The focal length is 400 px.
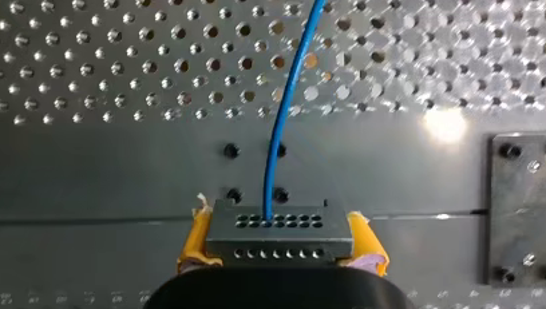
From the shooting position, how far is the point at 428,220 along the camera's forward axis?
0.257 metres

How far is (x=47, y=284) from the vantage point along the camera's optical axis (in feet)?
0.911

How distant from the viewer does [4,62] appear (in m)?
0.259

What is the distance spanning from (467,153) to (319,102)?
0.319 feet

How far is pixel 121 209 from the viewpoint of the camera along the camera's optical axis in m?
0.268

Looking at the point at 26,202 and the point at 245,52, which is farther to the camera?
the point at 26,202

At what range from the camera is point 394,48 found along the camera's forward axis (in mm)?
245

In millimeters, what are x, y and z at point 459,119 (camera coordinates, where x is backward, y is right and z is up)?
(-249, 114, 21)

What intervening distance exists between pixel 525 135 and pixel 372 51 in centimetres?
10.5

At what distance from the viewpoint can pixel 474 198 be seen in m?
0.254

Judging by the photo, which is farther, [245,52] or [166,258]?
[166,258]

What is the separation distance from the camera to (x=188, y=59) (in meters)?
0.253

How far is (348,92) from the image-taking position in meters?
0.250

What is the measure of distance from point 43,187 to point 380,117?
0.737 feet

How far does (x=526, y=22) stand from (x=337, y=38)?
0.362 feet

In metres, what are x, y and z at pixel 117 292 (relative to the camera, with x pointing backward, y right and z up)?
(-0.276, -0.107, -0.095)

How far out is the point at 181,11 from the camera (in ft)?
0.818

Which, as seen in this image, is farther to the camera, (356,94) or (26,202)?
(26,202)

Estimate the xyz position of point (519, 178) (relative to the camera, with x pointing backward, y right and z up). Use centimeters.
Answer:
(-24.6, 15.0, -1.5)

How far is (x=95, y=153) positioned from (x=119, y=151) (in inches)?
0.63

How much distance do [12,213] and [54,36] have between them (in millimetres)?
121
